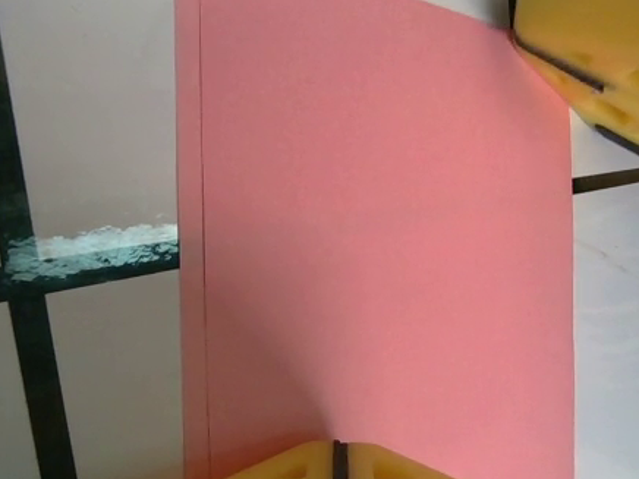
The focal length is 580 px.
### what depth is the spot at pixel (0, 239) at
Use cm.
6.6

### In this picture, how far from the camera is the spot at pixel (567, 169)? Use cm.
13.6

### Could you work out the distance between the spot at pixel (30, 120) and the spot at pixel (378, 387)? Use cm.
6.8

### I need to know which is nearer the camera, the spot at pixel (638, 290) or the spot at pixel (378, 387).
spot at pixel (378, 387)

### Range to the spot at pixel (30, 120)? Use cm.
6.7

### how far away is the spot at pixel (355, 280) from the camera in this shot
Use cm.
9.8

